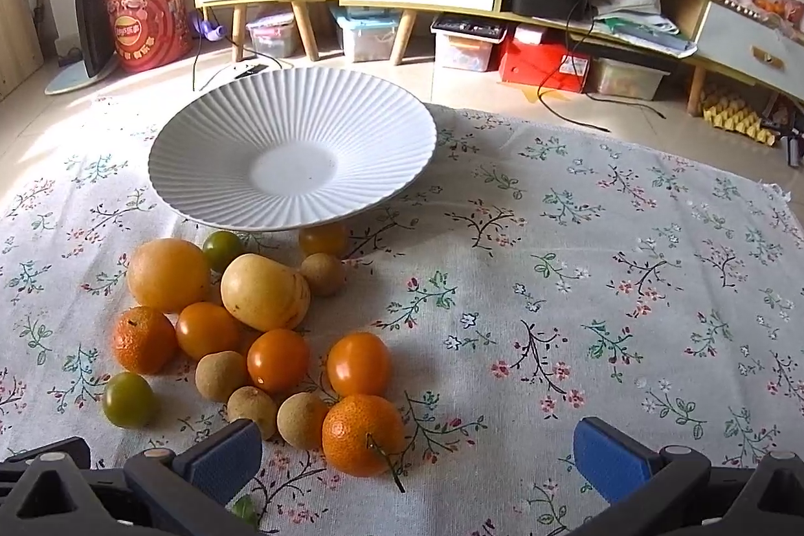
Suppose the red patterned drum stays put and the fruits gets nudged away from it. Seen from the camera, does the fruits slide right or left?
right
Applying a synthetic depth-of-field filter focused right near the lens, which would lose more detail, the red patterned drum or the pebbly-skinned mandarin located at x=362, y=434?
the red patterned drum
Would a stick that only spans the distance from the camera to the red patterned drum be long enough to touch the pebbly-skinned mandarin located at x=362, y=434 from the camera?
yes
Which side of the red patterned drum is the pebbly-skinned mandarin located at x=362, y=434 on, left or right?
right
